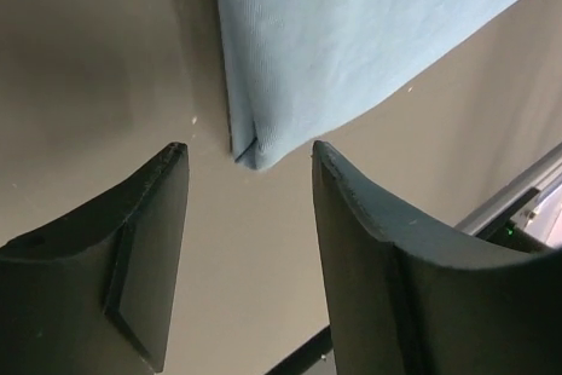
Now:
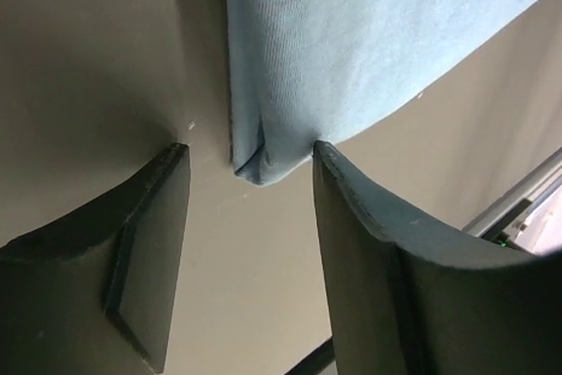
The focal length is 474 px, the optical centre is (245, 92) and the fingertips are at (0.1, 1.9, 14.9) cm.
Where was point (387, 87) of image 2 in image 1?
[367, 82]
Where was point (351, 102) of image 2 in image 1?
[331, 96]
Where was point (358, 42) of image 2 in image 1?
[334, 45]
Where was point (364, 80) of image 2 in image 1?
[343, 77]
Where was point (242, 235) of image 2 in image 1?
[244, 217]
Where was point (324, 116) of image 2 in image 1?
[307, 110]
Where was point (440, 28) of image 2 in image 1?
[415, 28]
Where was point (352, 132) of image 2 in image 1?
[336, 124]
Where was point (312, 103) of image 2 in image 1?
[294, 98]
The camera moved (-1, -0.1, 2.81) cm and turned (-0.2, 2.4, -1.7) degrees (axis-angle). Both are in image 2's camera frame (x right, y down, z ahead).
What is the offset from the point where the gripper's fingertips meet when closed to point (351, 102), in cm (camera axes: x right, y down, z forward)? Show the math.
In image 1: (331, 96)
Lens distortion: small
With the camera's turn undone = (331, 96) rotated by (0.2, -2.4, 1.7) degrees = (311, 97)
Parallax in x = 311 − 351 = -40 px
Pixels from centre = 311 − 245 = 66 px
Depth = (focal length × move right − pixels from centre × move ahead) ÷ parallax = (474 × (-1) − 66 × 2.81) ÷ (-40) = (-474 − 185.46) ÷ (-40) = -659.46 ÷ (-40) = 16.5 cm
Right of the camera = (x − centre x) × depth ÷ focal length = (351 − 245) × 16.5 ÷ 474 = 3.7 cm
Down from the camera = (y − centre y) × depth ÷ focal length = (102 − 92) × 16.5 ÷ 474 = 0.3 cm
From the fingertips = (right, down, depth) − fingertips = (3.7, 0.3, 16.5) − (0.1, 1.9, 14.9) = (3.6, -1.6, 1.6) cm
Would closing now pinch that exact spot? no
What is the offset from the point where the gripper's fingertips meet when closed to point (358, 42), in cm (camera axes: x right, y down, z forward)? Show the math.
In image 1: (334, 45)
Lens distortion: small
With the camera's turn undone = (334, 45) rotated by (0.2, -2.4, 1.7) degrees = (315, 46)
Parallax in x = 315 − 358 = -43 px
Pixels from centre = 315 − 245 = 70 px
Depth = (focal length × move right − pixels from centre × move ahead) ÷ parallax = (474 × (-1) − 70 × 2.81) ÷ (-43) = (-474 − 196.7) ÷ (-43) = -670.7 ÷ (-43) = 15.6 cm
Right of the camera = (x − centre x) × depth ÷ focal length = (358 − 245) × 15.6 ÷ 474 = 3.7 cm
Down from the camera = (y − centre y) × depth ÷ focal length = (42 − 92) × 15.6 ÷ 474 = -1.6 cm
From the fingertips = (right, down, depth) − fingertips = (3.7, -1.6, 15.6) − (0.1, 1.9, 14.9) = (3.6, -3.5, 0.7) cm
Would closing now pinch that exact spot? no
